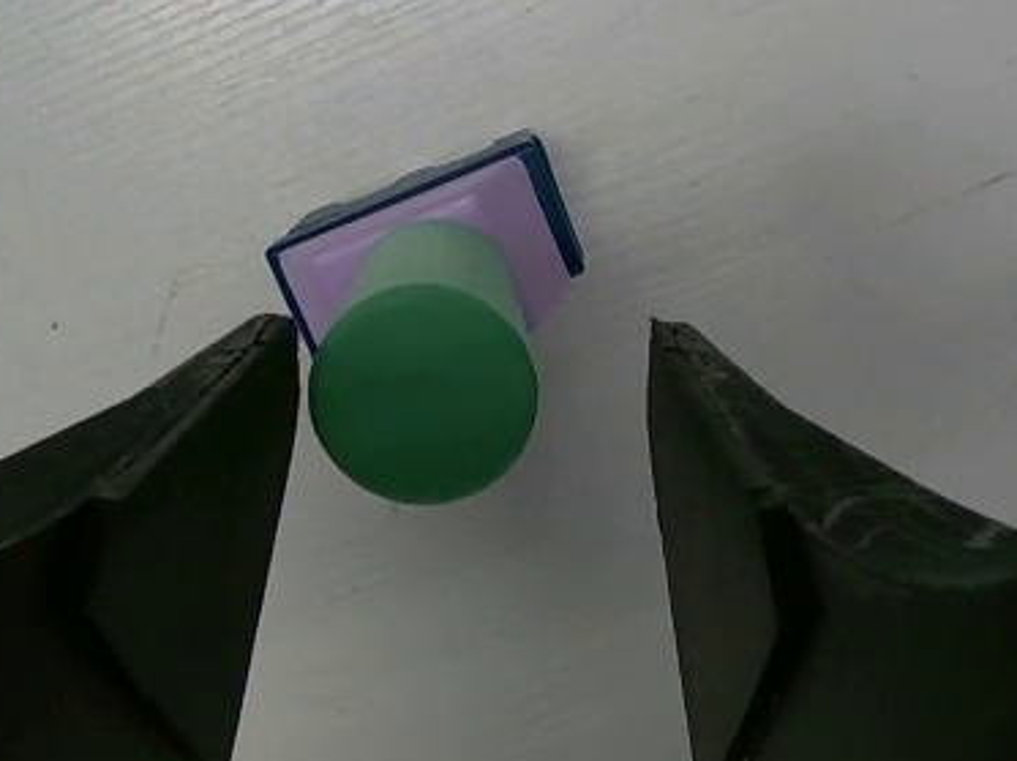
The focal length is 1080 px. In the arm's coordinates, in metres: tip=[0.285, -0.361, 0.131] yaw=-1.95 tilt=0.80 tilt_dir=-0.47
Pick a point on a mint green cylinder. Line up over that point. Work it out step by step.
Mint green cylinder: at (429, 388)
Where the gripper would land: (467, 343)
Gap right in the picture ≈ -0.005 m
Gap up in the picture ≈ -0.003 m
Picture right, in the arm's axes = (cos(yaw), sin(yaw)) = (cos(-1.95), sin(-1.95)) = (-0.370, -0.929)
Picture up, in the arm's axes = (-sin(yaw), cos(yaw)) = (0.929, -0.370)
Move = gap right × picture right + gap up × picture up = -0.005 × (-0.370, -0.929) + (-0.003) × (0.929, -0.370) = (-0.001, 0.006) m
Target = tip + move = (0.285, -0.361) + (-0.001, 0.006) = (0.284, -0.355) m
Length of the move = √((-0.001)² + 0.006²) = 0.006 m
Lined up already (within 0.02 m)? 0.006 < 0.02, so yes
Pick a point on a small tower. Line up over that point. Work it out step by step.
Small tower: at (429, 309)
Where the gripper would land: (467, 343)
Gap right in the picture ≈ -0.005 m
Gap up in the picture ≈ 0.007 m
Picture right, in the arm's axes = (cos(yaw), sin(yaw)) = (cos(-1.95), sin(-1.95)) = (-0.370, -0.929)
Picture up, in the arm's axes = (-sin(yaw), cos(yaw)) = (0.929, -0.370)
Move = gap right × picture right + gap up × picture up = -0.005 × (-0.370, -0.929) + 0.007 × (0.929, -0.370) = (0.008, 0.002) m
Target = tip + move = (0.285, -0.361) + (0.008, 0.002) = (0.293, -0.359) m
Length of the move = √(0.008² + 0.002²) = 0.008 m
Lined up already (within 0.02 m)? 0.008 < 0.02, so yes
